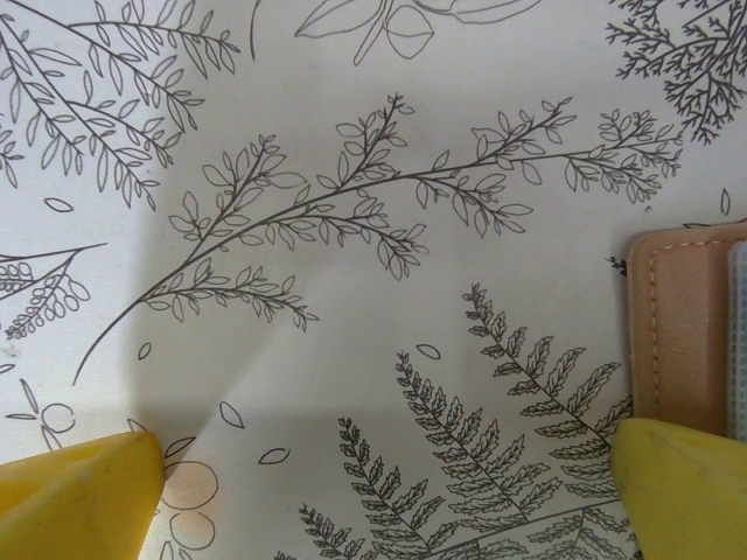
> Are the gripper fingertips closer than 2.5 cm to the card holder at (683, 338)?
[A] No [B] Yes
A
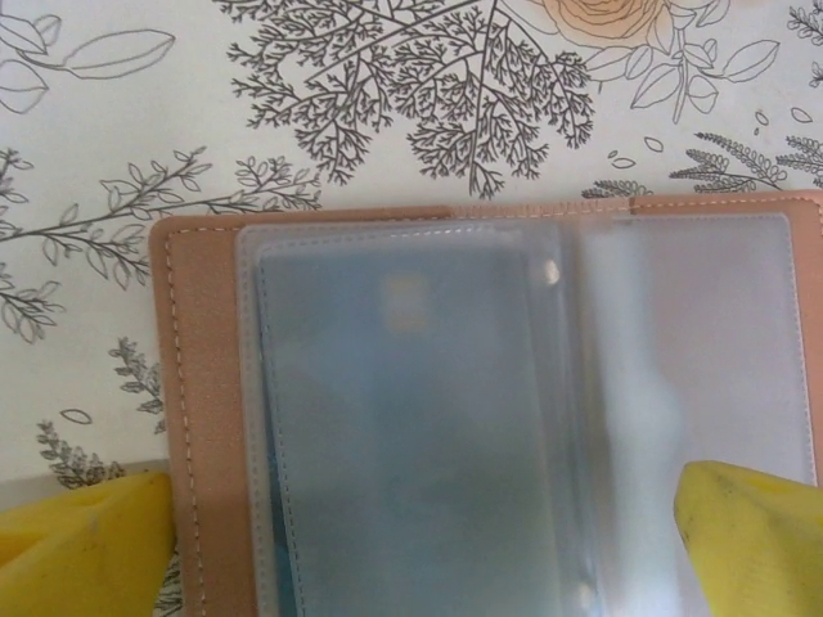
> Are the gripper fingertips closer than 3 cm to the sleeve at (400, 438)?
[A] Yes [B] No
A
